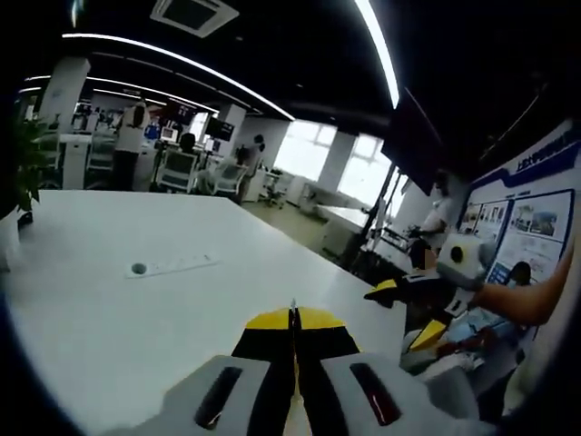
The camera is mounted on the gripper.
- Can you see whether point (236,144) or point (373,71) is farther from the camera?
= point (236,144)
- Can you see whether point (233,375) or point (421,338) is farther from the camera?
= point (421,338)
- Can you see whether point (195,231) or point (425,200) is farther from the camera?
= point (425,200)
